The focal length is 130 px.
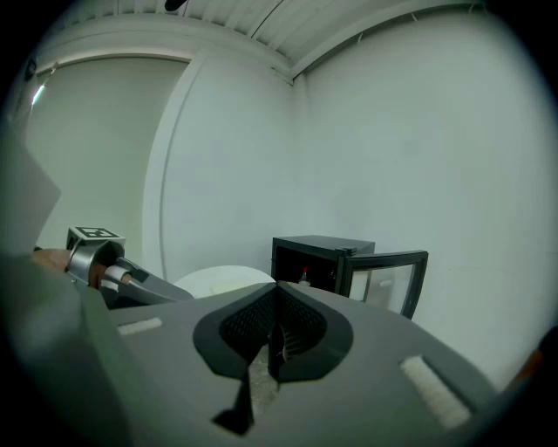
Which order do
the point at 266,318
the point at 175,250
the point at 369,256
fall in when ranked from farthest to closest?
the point at 175,250 → the point at 369,256 → the point at 266,318

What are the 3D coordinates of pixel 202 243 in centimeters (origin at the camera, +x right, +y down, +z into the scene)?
(-43.6, 12.6, 68.1)

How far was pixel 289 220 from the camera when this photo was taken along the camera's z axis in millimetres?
1046

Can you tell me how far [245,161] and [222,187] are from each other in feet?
0.768

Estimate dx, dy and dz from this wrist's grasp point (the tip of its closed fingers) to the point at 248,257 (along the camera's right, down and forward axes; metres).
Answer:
(-0.199, 0.195, 0.745)

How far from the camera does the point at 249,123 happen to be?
818 mm

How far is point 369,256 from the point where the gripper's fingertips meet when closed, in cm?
32.8

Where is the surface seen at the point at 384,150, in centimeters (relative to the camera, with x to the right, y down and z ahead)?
(59.5, -39.7, 57.7)

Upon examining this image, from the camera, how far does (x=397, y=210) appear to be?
0.549 metres

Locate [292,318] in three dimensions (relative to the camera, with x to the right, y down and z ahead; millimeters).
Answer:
(9, 69, 81)

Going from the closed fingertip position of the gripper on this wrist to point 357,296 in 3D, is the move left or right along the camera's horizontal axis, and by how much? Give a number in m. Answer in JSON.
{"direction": "right", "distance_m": 0.239}

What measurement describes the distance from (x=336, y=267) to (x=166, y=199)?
822mm

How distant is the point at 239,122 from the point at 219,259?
3.019ft

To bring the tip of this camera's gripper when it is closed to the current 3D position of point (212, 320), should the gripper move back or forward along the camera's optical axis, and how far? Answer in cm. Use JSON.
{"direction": "back", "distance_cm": 5.5}

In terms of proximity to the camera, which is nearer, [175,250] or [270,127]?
[175,250]

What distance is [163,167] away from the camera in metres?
0.531

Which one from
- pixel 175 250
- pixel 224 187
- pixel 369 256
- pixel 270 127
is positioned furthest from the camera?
pixel 270 127

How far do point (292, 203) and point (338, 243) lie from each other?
60.1cm

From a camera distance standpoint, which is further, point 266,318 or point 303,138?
point 303,138

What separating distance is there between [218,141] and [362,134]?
90.7 cm

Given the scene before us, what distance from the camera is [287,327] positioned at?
0.281ft

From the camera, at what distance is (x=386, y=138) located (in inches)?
21.99

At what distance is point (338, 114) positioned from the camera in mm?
778

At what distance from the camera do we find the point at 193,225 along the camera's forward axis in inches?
25.74

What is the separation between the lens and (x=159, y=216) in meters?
0.540

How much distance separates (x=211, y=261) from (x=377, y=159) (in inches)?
44.73

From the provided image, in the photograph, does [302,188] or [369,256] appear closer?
[369,256]
